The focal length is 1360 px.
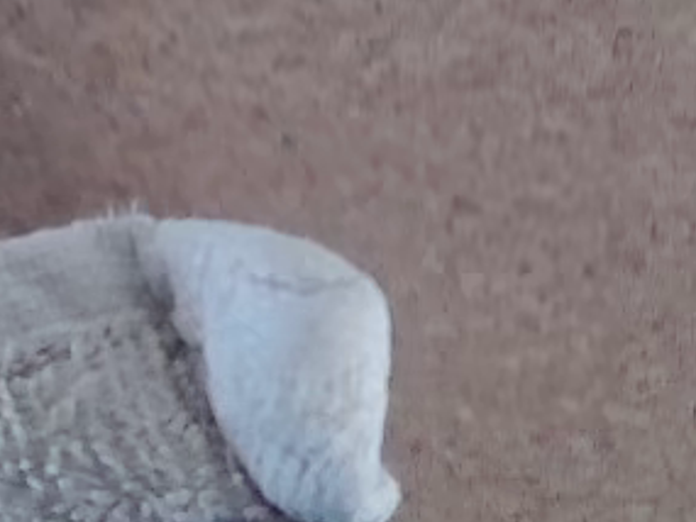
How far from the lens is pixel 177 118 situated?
0.116 meters

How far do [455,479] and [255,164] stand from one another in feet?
0.111

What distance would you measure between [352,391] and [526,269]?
0.028 metres

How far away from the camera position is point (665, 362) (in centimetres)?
12.2

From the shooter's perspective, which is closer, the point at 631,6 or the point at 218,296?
the point at 218,296

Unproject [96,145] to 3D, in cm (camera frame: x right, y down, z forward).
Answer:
(-2.2, -1.0, 11.6)

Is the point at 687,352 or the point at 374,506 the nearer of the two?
the point at 374,506

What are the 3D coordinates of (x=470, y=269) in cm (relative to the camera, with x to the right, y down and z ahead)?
(1.1, 0.1, 12.0)

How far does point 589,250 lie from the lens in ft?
0.395

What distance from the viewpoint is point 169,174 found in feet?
0.384

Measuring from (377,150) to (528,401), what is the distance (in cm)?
2.7

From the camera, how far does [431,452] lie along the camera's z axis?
121mm

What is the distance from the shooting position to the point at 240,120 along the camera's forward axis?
0.384 ft

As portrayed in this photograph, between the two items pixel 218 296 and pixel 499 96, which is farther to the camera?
pixel 499 96

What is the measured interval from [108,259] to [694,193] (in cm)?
5.4

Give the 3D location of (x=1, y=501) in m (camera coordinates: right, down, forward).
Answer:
(-0.027, 0.019, 0.101)

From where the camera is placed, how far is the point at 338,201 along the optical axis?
0.388ft

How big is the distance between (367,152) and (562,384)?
2.8 cm

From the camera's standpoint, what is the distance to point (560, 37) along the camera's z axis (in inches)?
4.66

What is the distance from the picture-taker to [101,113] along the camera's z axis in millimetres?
116
